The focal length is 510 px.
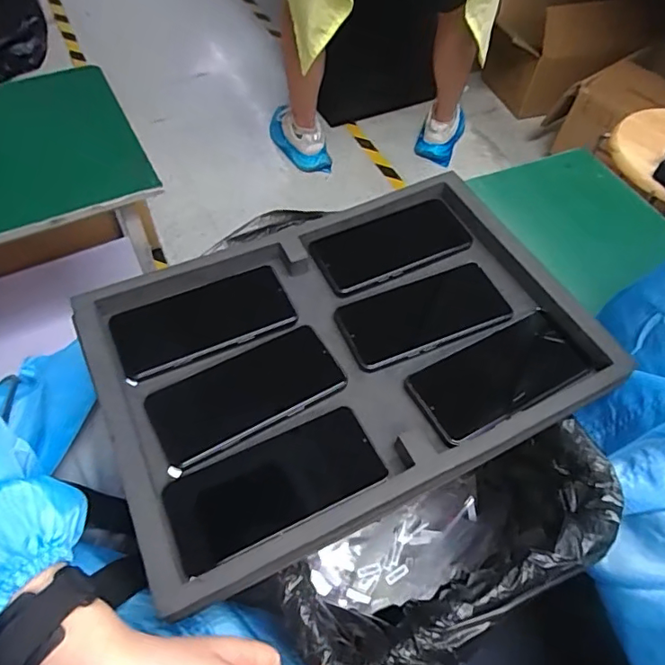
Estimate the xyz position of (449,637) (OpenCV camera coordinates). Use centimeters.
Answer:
(9.0, 23.3, 39.2)

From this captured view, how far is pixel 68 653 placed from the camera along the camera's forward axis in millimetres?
285

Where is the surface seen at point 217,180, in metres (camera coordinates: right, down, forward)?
(-0.355, -0.468, 1.578)

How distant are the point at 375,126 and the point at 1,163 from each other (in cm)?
123.6

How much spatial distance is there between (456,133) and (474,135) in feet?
0.47

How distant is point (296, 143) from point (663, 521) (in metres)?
1.40

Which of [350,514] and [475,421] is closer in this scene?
[350,514]

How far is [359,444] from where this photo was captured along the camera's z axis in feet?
1.37

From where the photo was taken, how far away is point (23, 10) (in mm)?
1787

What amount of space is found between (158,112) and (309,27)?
36.73 inches

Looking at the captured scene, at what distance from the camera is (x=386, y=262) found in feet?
1.75

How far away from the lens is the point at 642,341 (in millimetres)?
528

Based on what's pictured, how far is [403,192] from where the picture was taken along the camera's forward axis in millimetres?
580

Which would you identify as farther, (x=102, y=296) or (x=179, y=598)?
(x=102, y=296)

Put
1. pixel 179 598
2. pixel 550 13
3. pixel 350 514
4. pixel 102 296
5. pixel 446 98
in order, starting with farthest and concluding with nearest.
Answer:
pixel 550 13 → pixel 446 98 → pixel 102 296 → pixel 350 514 → pixel 179 598

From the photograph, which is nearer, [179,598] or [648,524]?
[179,598]

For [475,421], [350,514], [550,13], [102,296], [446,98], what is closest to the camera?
[350,514]

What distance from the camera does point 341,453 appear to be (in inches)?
16.28

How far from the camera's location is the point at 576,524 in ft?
1.47

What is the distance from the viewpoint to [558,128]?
165.0 centimetres

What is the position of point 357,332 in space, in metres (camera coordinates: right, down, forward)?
(0.024, 0.000, 0.489)

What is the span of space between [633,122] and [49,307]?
1.29 meters

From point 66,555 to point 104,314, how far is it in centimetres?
23.1
